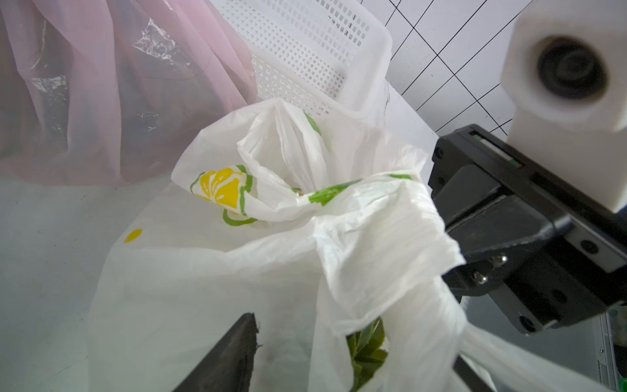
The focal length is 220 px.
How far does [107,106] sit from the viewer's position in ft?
0.59

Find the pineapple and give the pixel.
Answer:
[366, 350]

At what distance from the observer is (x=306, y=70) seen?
43.6cm

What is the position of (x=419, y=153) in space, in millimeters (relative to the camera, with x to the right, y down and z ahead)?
(48, -20, 109)

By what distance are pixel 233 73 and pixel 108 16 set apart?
0.11 m

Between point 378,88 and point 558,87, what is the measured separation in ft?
0.99

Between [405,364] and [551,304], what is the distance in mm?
105

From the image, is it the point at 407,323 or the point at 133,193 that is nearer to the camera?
the point at 407,323

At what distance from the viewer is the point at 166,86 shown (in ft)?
0.68

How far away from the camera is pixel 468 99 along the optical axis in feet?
1.76

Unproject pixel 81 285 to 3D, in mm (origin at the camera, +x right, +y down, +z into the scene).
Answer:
(-231, 80, 210)

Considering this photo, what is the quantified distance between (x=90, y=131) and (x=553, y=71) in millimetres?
298

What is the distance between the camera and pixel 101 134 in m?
0.20

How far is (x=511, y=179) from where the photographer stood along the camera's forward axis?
0.11 meters

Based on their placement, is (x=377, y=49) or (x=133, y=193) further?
(x=377, y=49)

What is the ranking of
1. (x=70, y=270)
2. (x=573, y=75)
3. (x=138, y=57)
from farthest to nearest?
(x=70, y=270) → (x=138, y=57) → (x=573, y=75)

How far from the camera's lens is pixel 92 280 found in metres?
0.21

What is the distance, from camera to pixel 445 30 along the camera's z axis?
0.48 m
